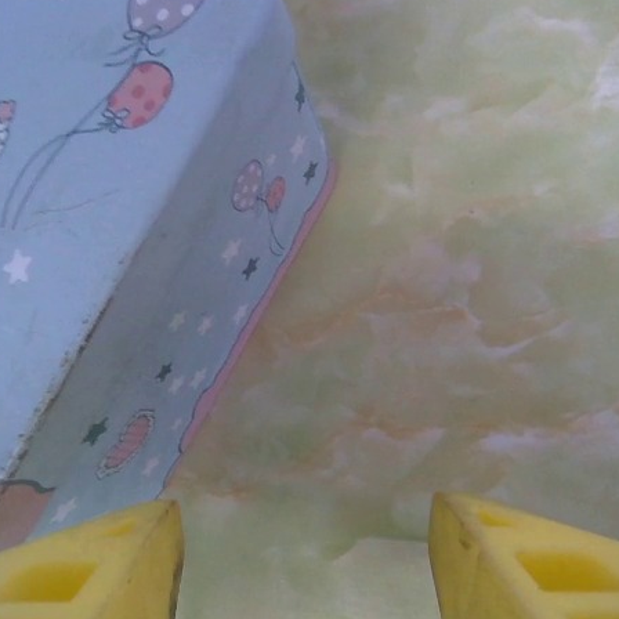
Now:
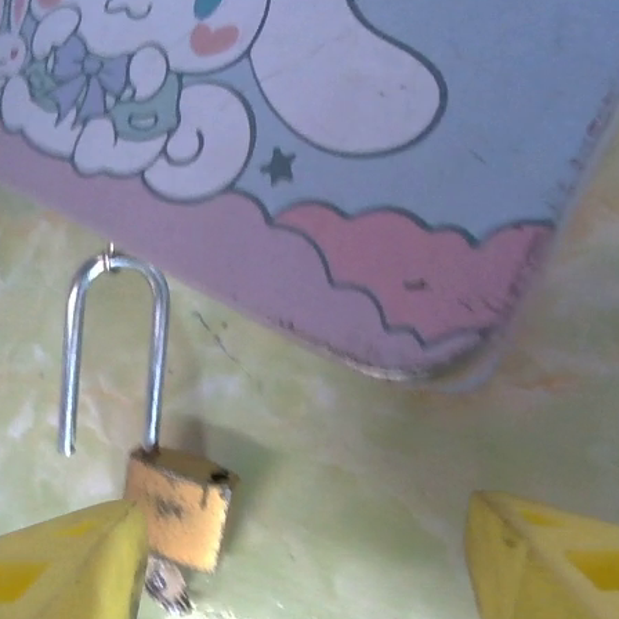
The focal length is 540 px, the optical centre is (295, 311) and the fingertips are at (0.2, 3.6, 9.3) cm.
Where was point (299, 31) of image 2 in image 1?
out of view
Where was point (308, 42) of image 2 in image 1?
out of view
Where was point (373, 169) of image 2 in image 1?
out of view
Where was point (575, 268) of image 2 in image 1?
[256, 393]
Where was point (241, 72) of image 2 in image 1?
out of view
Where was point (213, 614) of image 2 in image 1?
out of view
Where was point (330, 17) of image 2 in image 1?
out of view
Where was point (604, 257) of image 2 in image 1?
[284, 380]
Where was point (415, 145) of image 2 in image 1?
out of view
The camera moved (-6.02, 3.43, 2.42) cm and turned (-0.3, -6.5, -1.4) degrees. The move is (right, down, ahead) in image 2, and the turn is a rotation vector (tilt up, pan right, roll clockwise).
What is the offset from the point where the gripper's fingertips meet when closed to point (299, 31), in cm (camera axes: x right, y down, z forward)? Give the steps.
Same point in image 1: out of view, so can't triangulate
Estimated depth ≈ 8.5 cm
Right of the camera = (x − centre x) × depth ÷ focal length = (299 − 295) × 8.5 ÷ 540 = 0.1 cm
Down from the camera = (y − centre y) × depth ÷ focal length = (31 − 311) × 8.5 ÷ 540 = -4.4 cm
Offset = (right, down, depth) − fingertips = (0.1, -4.4, 8.5) − (0.2, 3.6, 9.3) = (-0.1, -8.0, -0.8) cm
If I closed now, would that point be between the fingertips? no
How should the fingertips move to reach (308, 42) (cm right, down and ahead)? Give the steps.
Same point in image 1: out of view, so can't triangulate
Estimated depth ≈ 8.4 cm
Right of the camera = (x − centre x) × depth ÷ focal length = (308 − 295) × 8.4 ÷ 540 = 0.2 cm
Down from the camera = (y − centre y) × depth ÷ focal length = (42 − 311) × 8.4 ÷ 540 = -4.2 cm
Offset = (right, down, depth) − fingertips = (0.2, -4.2, 8.4) − (0.2, 3.6, 9.3) = (0.0, -7.8, -0.9) cm
If I closed now, would that point be between the fingertips? no
